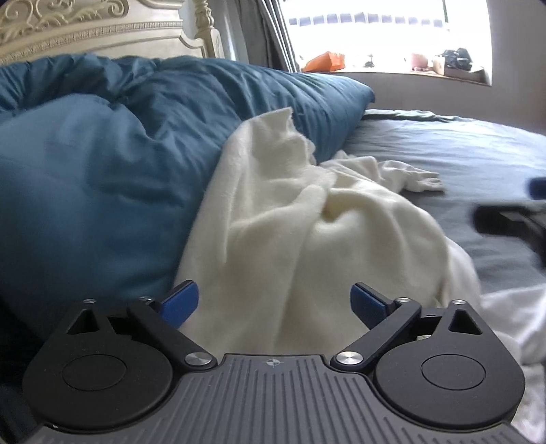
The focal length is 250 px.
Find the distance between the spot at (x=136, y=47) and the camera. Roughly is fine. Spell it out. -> Sixty-six centimetres
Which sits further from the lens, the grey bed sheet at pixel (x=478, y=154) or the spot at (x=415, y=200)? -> The grey bed sheet at pixel (x=478, y=154)
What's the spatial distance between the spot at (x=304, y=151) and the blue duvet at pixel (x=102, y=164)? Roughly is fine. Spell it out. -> Twenty-nine centimetres
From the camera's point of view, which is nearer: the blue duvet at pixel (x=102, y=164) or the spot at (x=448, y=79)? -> The blue duvet at pixel (x=102, y=164)
